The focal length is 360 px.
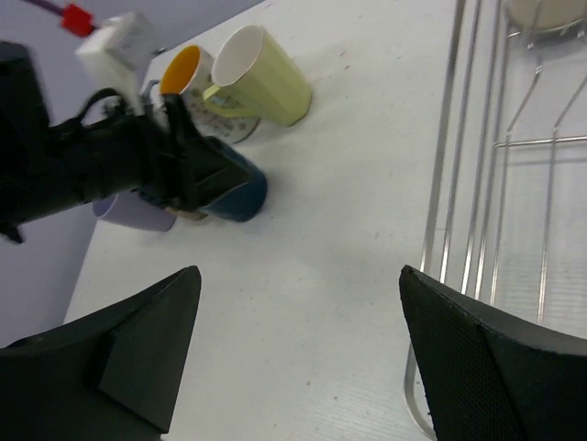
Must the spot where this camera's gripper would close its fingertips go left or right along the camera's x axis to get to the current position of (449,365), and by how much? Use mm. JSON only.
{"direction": "right", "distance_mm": 43}

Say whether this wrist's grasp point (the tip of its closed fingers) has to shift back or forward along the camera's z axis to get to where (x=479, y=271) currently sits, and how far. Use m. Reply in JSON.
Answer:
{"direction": "forward", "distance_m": 0.144}

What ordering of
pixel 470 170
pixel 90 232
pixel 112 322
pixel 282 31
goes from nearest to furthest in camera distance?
pixel 112 322 < pixel 470 170 < pixel 282 31 < pixel 90 232

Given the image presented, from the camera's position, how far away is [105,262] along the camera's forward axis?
2.223 ft

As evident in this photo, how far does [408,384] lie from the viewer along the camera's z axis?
0.299 m

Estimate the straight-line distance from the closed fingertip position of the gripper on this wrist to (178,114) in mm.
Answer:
200

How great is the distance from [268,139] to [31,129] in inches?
12.18

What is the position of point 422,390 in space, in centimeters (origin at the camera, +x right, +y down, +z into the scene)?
(9.9, 13.4, 29.3)

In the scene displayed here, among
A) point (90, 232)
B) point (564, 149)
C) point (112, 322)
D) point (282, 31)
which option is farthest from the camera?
point (90, 232)

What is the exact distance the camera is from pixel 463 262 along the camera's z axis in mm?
303

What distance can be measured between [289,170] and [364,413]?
28.6 cm

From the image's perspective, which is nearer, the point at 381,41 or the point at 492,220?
the point at 492,220

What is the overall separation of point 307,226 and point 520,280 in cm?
21.7

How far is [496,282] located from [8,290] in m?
0.805

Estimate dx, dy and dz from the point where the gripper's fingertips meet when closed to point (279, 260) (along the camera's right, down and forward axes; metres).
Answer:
(-0.024, 0.022, 0.273)

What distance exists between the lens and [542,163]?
0.953 feet

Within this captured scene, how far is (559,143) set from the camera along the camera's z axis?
0.287m

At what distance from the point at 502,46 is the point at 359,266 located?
0.253 meters

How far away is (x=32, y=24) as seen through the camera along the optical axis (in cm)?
70.0

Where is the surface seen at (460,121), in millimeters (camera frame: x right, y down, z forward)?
(154, -100, 344)

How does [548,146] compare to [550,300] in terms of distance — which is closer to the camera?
[550,300]

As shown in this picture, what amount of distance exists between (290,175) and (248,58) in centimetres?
14.5

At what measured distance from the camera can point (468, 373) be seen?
89 millimetres

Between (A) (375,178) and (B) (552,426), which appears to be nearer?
(B) (552,426)

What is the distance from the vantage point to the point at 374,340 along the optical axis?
1.073ft

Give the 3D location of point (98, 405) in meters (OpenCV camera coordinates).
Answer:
(-0.043, 0.038, 0.076)

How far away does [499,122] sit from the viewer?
0.322m
